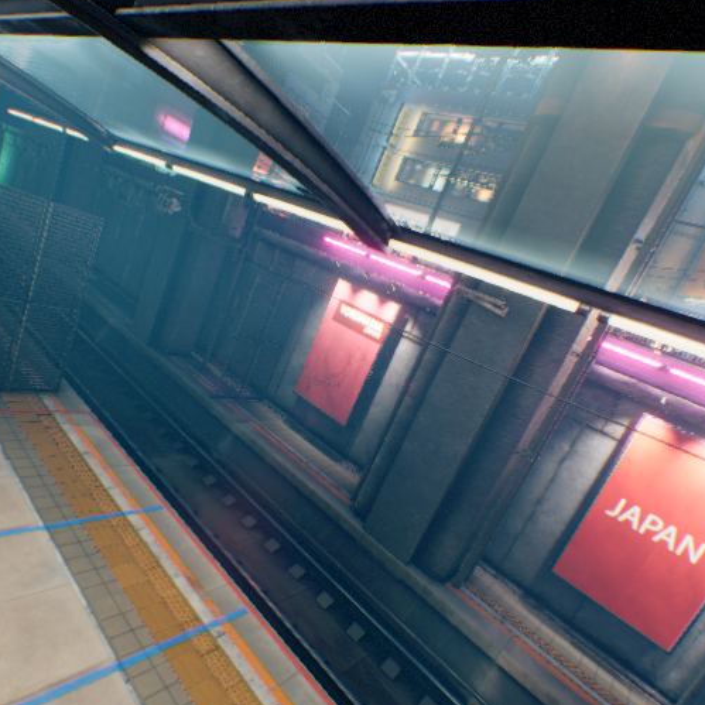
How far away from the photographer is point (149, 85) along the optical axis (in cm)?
3094

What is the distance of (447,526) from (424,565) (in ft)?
4.06

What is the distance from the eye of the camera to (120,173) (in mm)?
26685

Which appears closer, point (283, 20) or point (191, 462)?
point (283, 20)

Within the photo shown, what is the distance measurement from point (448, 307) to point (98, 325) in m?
17.3

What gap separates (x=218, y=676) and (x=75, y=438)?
6.76 meters

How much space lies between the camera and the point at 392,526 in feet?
37.3

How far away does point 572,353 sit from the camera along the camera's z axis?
34.5 ft

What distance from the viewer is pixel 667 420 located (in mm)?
10763

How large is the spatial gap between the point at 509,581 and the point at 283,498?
22.1ft

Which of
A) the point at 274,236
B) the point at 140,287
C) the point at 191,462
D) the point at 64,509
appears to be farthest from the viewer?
the point at 140,287

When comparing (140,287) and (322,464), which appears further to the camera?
(140,287)

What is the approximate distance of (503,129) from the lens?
96.1ft

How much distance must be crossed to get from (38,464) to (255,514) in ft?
18.1

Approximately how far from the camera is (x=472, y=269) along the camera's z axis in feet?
15.0

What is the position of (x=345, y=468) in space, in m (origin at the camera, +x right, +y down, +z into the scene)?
(-0.28, 4.02, 15.20)

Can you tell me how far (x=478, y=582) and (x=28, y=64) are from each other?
4958cm

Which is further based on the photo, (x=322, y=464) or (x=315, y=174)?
(x=322, y=464)

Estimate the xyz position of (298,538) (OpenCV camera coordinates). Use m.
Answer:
(-1.57, 5.39, 12.52)

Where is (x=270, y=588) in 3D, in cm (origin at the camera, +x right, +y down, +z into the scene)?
(-192, 551, 1001)

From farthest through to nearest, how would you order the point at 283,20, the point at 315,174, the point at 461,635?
the point at 461,635 > the point at 315,174 > the point at 283,20

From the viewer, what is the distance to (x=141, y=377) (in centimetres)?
1787

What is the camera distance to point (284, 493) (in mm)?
13358
